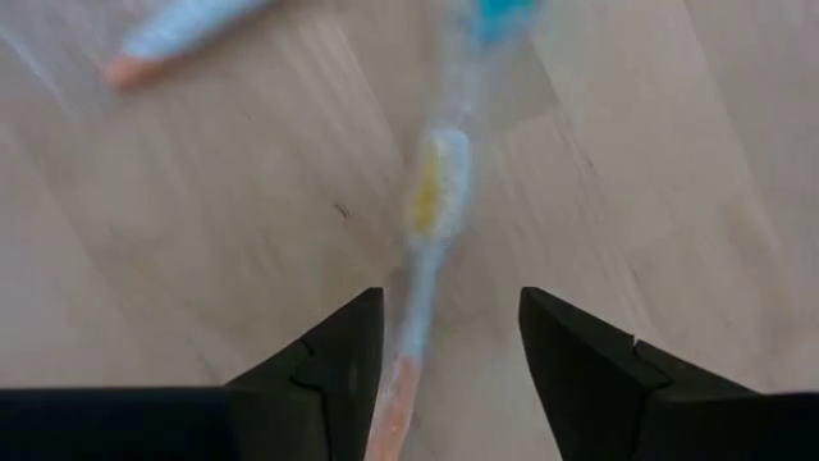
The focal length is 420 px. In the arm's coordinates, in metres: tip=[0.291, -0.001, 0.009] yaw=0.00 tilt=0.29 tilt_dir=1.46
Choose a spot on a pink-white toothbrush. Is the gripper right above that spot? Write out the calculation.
Pink-white toothbrush: at (429, 192)
Where the gripper would land: (445, 292)
Offset right in the picture: about -0.005 m
Offset up in the picture: about 0.029 m
Picture right, in the arm's axes = (cos(yaw), sin(yaw)) = (cos(0.00), sin(0.00)) = (1.000, 0.000)
Picture up, in the arm's axes = (-sin(yaw), cos(yaw)) = (0.000, 1.000)
Move = offset right * picture right + offset up * picture up = -0.005 * (1.000, 0.000) + 0.029 * (0.000, 1.000) = (-0.005, 0.029) m
New position = tip + move = (0.291, -0.001) + (-0.005, 0.029) = (0.286, 0.028) m
Distance to move = sqrt((-0.005)^2 + 0.029^2) = 0.029 m
Lined up (within 0.02 m)? 0.029 >= 0.02, so no
